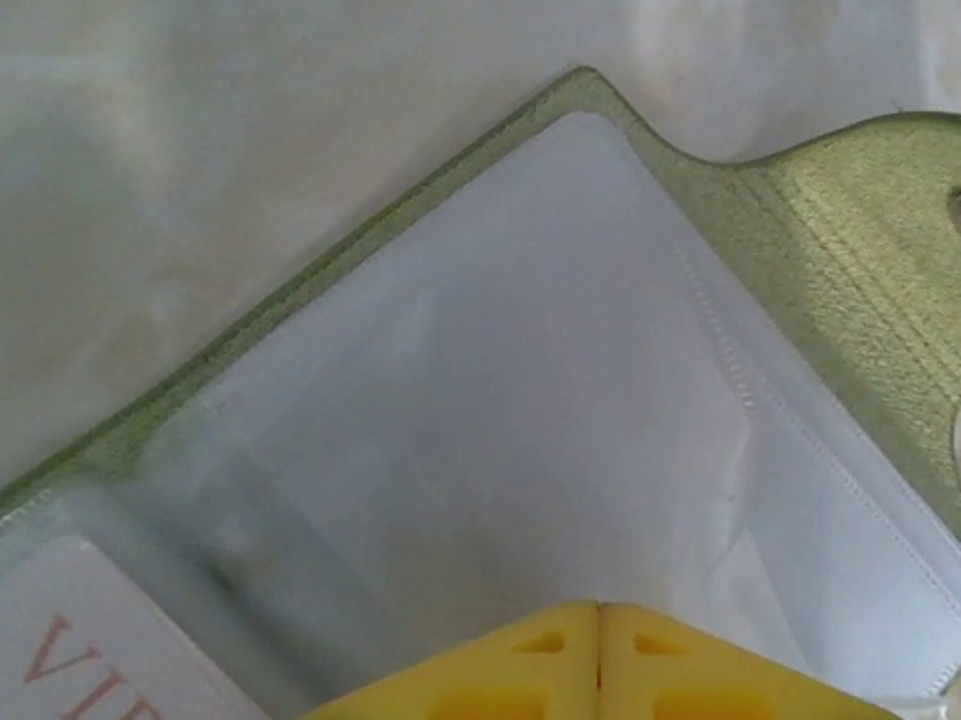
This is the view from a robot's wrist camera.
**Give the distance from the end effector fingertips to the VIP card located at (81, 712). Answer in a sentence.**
The VIP card located at (81, 712) sits 56 mm from the gripper's fingertips.

